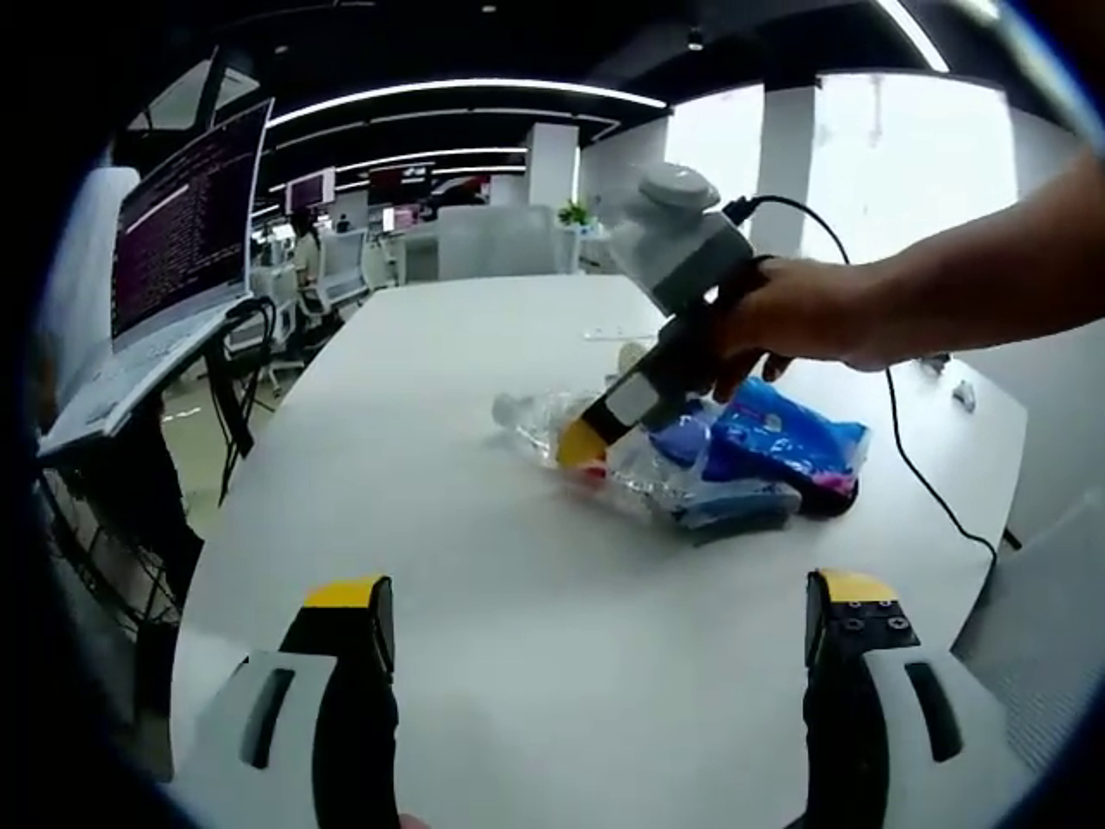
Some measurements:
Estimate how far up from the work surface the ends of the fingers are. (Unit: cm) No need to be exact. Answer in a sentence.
The fingertips are 7 centimetres off the work surface.
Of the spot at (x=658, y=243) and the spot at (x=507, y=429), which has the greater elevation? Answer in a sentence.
Of the spot at (x=658, y=243) and the spot at (x=507, y=429), the spot at (x=658, y=243) is higher.
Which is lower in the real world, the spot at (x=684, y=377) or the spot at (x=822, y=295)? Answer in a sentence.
The one that's lower is the spot at (x=684, y=377).
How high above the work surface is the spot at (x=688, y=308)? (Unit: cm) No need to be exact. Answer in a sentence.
Relative to the work surface, the height of the spot at (x=688, y=308) is 14 centimetres.
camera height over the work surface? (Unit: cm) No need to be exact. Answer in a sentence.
The camera is 18 centimetres above the work surface.
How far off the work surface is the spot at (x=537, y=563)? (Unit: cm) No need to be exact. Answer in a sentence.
Relative to the work surface, the height of the spot at (x=537, y=563) is 0 centimetres.
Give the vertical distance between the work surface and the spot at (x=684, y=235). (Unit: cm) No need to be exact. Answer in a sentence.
Measured up from the work surface, the spot at (x=684, y=235) is at 18 centimetres.
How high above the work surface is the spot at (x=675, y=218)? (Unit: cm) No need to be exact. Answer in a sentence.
Relative to the work surface, the height of the spot at (x=675, y=218) is 19 centimetres.
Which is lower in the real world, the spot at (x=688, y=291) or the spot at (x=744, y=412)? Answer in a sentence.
Of the spot at (x=688, y=291) and the spot at (x=744, y=412), the spot at (x=744, y=412) is lower.
